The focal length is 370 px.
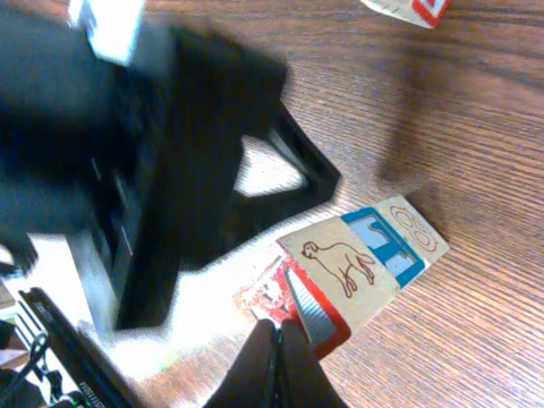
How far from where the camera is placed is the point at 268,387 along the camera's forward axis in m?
0.063

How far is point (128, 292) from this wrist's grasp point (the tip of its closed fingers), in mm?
39

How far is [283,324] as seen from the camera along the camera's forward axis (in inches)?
3.47

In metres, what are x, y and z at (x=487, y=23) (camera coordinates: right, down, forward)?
(0.082, -0.069, 0.137)

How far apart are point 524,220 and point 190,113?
0.426ft

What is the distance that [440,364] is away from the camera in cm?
15.9

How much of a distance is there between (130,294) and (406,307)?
0.130 meters

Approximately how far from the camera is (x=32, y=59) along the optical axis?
76 mm

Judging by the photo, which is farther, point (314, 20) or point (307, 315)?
point (314, 20)

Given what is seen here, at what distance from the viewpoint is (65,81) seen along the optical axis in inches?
3.07

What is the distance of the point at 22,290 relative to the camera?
46.3cm

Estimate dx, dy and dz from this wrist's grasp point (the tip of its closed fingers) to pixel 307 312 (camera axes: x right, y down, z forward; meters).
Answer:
(0.009, -0.005, 0.005)

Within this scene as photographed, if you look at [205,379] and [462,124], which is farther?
[205,379]

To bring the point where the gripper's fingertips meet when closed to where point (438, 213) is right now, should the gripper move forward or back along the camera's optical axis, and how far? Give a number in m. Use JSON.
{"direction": "forward", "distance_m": 0.060}

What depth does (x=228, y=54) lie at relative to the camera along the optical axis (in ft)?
0.230

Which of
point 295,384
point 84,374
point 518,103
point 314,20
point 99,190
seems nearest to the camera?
point 295,384

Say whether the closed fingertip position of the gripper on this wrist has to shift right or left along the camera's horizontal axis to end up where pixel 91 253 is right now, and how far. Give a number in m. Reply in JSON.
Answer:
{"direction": "left", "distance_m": 0.044}

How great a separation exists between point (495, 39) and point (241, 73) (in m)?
0.116

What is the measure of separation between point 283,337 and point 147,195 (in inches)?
1.65

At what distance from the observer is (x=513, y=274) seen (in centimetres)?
13.9

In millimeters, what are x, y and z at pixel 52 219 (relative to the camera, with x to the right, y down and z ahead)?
(-50, 3, 83)

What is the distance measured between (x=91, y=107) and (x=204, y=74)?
2.9 centimetres

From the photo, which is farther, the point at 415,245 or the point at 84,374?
the point at 84,374

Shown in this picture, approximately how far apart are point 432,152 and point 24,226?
5.69 inches

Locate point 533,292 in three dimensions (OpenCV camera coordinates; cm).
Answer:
(9.8, 3.3, 13.6)

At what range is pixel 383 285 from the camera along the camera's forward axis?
0.114 m

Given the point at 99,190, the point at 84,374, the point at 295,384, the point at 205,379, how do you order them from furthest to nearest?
the point at 84,374 > the point at 205,379 > the point at 99,190 > the point at 295,384
